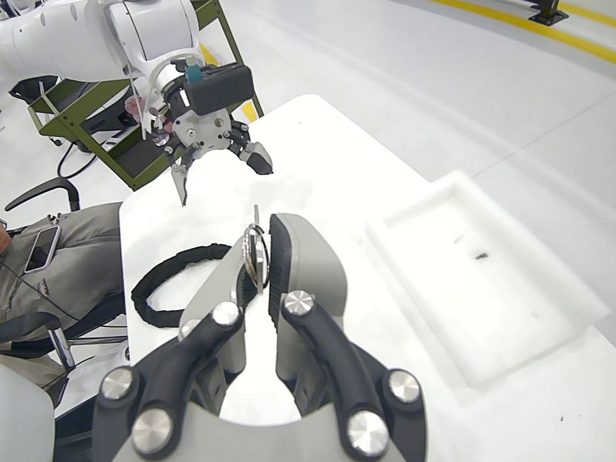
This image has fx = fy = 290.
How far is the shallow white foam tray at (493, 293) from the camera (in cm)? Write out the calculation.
Real size: about 24.9 cm
Edges: (430, 187), (542, 353)
Apparent size = sqrt((542 - 430)^2 + (353 - 187)^2) = 200 px
Depth = focal length * real size / apparent size = 290 * 24.9 / 200 = 36.1 cm
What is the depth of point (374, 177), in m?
0.52
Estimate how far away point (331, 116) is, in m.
0.65
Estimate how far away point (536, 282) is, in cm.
32.9
